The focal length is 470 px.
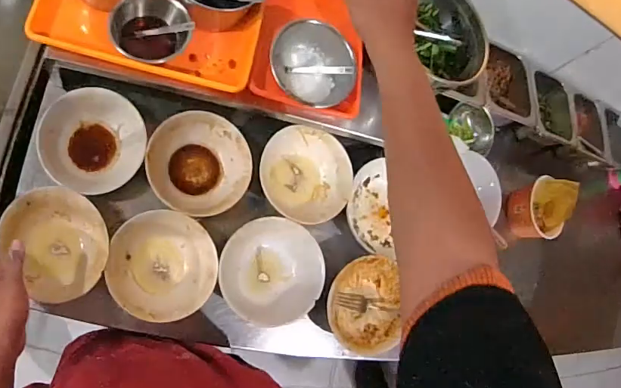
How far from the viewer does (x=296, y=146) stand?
767 mm

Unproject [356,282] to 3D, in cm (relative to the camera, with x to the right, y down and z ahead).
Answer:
(8.0, 14.8, 77.6)

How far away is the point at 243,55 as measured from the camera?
2.099 feet

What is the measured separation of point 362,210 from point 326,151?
12.0 cm

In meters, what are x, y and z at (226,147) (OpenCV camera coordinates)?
(-0.129, -0.071, 0.705)

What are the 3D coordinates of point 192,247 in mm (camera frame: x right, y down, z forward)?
(-171, 81, 671)

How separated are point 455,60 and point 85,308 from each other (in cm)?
71.3

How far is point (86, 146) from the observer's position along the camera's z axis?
2.071 ft

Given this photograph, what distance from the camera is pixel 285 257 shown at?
71.4cm

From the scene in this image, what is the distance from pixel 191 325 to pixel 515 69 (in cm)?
87.8

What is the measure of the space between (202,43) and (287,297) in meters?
0.411

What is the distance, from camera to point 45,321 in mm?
1235

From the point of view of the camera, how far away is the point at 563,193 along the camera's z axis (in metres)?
0.922

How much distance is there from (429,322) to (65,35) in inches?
23.66

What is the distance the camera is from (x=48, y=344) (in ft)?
4.205

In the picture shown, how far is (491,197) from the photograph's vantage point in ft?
2.930

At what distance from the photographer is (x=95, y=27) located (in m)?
0.614
